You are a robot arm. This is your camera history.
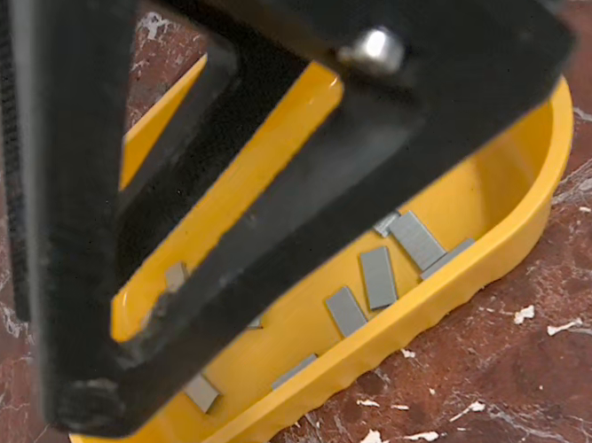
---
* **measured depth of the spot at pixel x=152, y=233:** 11.8 centimetres
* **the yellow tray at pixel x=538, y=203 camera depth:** 21.5 centimetres
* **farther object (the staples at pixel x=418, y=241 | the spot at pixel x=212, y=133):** The staples at pixel x=418, y=241
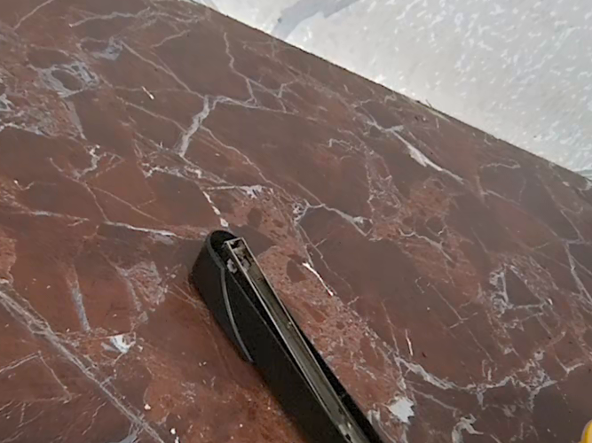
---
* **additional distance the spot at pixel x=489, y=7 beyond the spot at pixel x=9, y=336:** 44.8 centimetres
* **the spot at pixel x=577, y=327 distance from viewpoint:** 55.1 centimetres
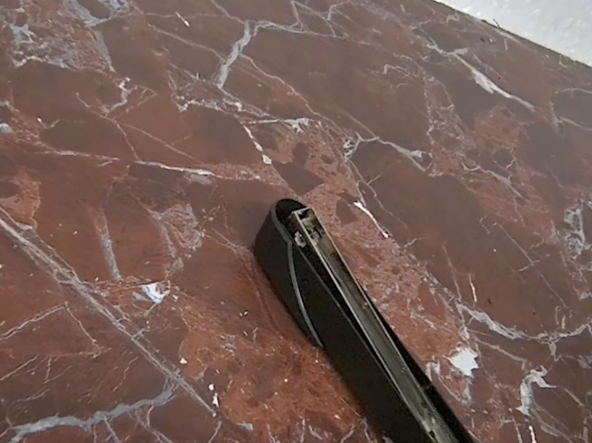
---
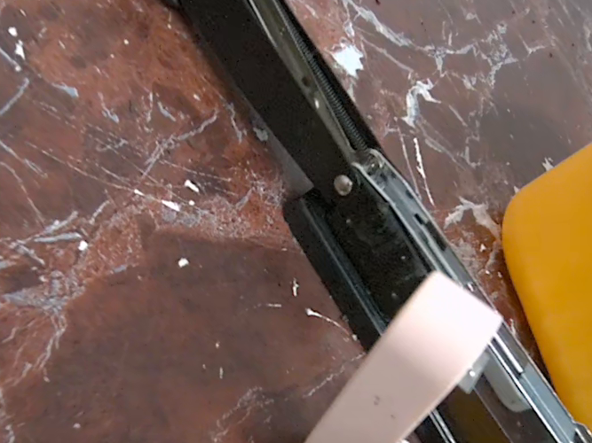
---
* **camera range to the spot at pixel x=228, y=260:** 18.3 centimetres
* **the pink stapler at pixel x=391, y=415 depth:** 12.6 centimetres
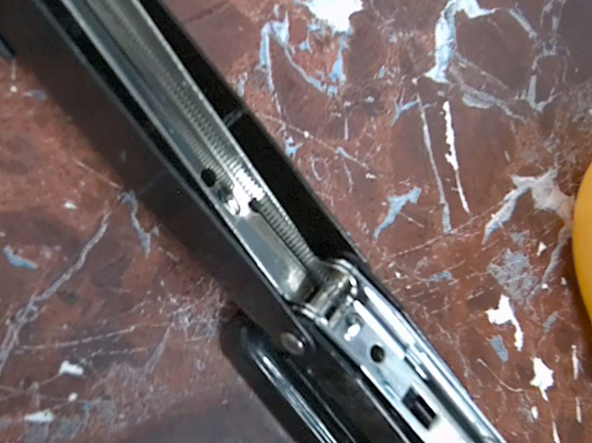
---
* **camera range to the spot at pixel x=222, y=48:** 15.7 centimetres
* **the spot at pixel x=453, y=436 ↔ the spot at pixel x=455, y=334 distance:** 4.7 centimetres
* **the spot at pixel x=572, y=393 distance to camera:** 20.7 centimetres
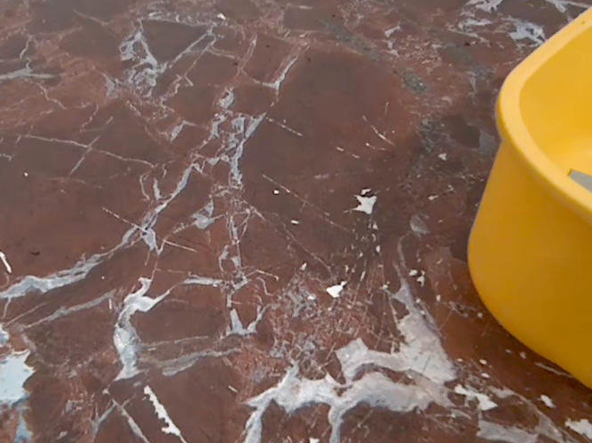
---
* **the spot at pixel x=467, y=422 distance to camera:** 19.3 centimetres
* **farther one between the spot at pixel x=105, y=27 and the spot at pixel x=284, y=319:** The spot at pixel x=105, y=27
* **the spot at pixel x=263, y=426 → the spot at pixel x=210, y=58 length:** 21.0 centimetres
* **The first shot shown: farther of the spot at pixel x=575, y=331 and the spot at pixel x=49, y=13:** The spot at pixel x=575, y=331
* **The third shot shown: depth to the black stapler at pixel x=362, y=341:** 26.6 centimetres
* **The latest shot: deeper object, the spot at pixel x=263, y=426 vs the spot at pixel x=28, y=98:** The spot at pixel x=28, y=98
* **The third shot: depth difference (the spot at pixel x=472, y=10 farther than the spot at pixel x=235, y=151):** 33.1 centimetres
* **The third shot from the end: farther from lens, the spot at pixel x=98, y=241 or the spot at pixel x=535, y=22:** The spot at pixel x=535, y=22
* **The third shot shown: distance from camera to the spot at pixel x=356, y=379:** 27.1 centimetres
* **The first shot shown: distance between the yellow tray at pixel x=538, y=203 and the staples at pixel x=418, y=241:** 7.8 centimetres
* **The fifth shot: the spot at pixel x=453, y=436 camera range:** 14.0 centimetres
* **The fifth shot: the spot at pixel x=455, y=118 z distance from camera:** 19.9 centimetres
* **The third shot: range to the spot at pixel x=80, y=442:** 20.0 centimetres
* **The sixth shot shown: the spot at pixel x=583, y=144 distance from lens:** 29.0 centimetres
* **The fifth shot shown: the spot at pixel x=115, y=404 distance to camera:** 12.5 centimetres
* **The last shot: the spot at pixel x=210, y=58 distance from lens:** 33.3 centimetres
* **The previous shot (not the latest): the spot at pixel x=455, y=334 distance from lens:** 18.4 centimetres
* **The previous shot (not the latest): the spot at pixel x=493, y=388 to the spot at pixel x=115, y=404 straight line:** 11.8 centimetres
